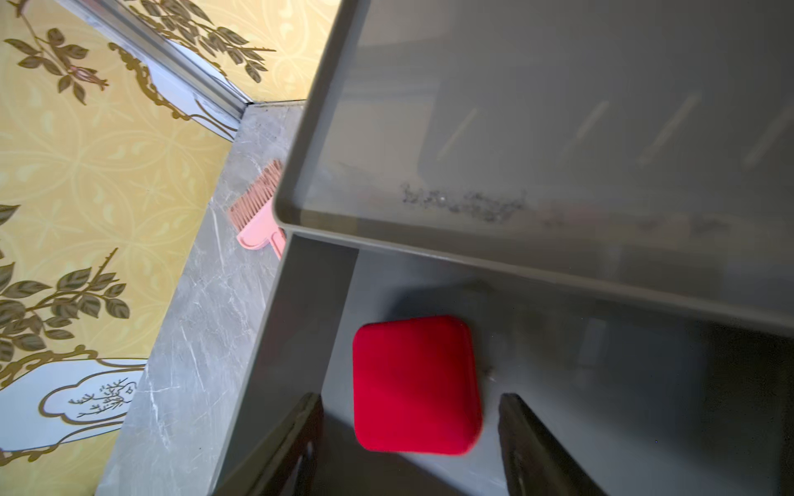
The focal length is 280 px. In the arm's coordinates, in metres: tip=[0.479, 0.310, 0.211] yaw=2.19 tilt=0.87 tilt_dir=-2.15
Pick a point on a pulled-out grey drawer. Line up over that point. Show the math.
Pulled-out grey drawer: pixel (300, 327)
Spot straight below the gripper: (425, 400)
Gap right in the picture ~ -0.068 m
Gap up in the picture ~ 0.027 m
Picture right, in the arm's axes = (cos(yaw), sin(yaw)) = (cos(2.19), sin(2.19)) = (-0.580, 0.814)
Picture up, in the arm's axes = (-sin(yaw), cos(yaw)) = (-0.814, -0.580)
Move = gap right * picture right + gap up * picture up = -0.068 * (-0.580, 0.814) + 0.027 * (-0.814, -0.580) = (0.017, -0.071) m
New position = tip + move = (0.479, 0.310) + (0.017, -0.071) = (0.496, 0.239) m
Distance to move = sqrt(0.017**2 + (-0.071)**2) = 0.073 m
Lined up before moving (within 0.02 m)? 0.073 >= 0.02, so no
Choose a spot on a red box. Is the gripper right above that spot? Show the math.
Red box: pixel (414, 387)
Spot straight below the gripper: (425, 400)
Gap right in the picture ~ -0.005 m
Gap up in the picture ~ 0.003 m
Picture right, in the arm's axes = (cos(yaw), sin(yaw)) = (cos(2.19), sin(2.19)) = (-0.580, 0.814)
Picture up, in the arm's axes = (-sin(yaw), cos(yaw)) = (-0.814, -0.580)
Move = gap right * picture right + gap up * picture up = -0.005 * (-0.580, 0.814) + 0.003 * (-0.814, -0.580) = (0.000, -0.006) m
New position = tip + move = (0.479, 0.310) + (0.000, -0.006) = (0.479, 0.304) m
Distance to move = sqrt(0.000**2 + (-0.006)**2) = 0.006 m
Lined up (within 0.02 m)? 0.006 < 0.02, so yes
